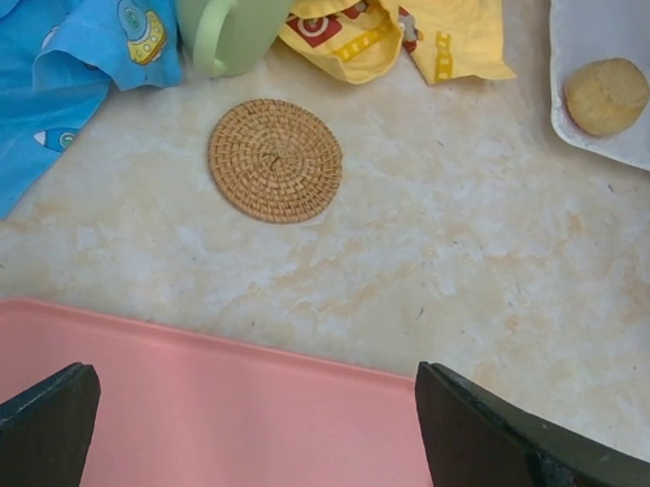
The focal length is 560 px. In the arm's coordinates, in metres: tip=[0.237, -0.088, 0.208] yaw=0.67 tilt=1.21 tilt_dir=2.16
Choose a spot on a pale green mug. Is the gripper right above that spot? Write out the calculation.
Pale green mug: pixel (231, 22)
Spot straight below the gripper: (187, 446)
Offset right in the picture ≈ 0.011 m
Offset up in the picture ≈ 0.252 m
Picture right, in the arm's axes = (cos(yaw), sin(yaw)) = (cos(0.67), sin(0.67)) = (0.784, 0.621)
Picture up, in the arm's axes = (-sin(yaw), cos(yaw)) = (-0.621, 0.784)
Move = offset right × picture right + offset up × picture up = 0.011 × (0.784, 0.621) + 0.252 × (-0.621, 0.784) = (-0.148, 0.204) m
Goal = tip + move = (0.237, -0.088) + (-0.148, 0.204) = (0.089, 0.116) m
Distance to move = √((-0.148)² + 0.204²) = 0.252 m
Lined up (within 0.02 m)? 0.252 ≥ 0.02, so no
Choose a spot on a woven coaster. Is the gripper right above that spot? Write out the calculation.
Woven coaster: pixel (274, 148)
Spot straight below the gripper: (187, 446)
Offset right in the picture ≈ 0.053 m
Offset up in the picture ≈ 0.207 m
Picture right, in the arm's axes = (cos(yaw), sin(yaw)) = (cos(0.67), sin(0.67)) = (0.784, 0.621)
Picture up, in the arm's axes = (-sin(yaw), cos(yaw)) = (-0.621, 0.784)
Move = offset right × picture right + offset up × picture up = 0.053 × (0.784, 0.621) + 0.207 × (-0.621, 0.784) = (-0.087, 0.195) m
Goal = tip + move = (0.237, -0.088) + (-0.087, 0.195) = (0.150, 0.107) m
Distance to move = √((-0.087)² + 0.195²) = 0.214 m
Lined up (within 0.02 m)? 0.214 ≥ 0.02, so no
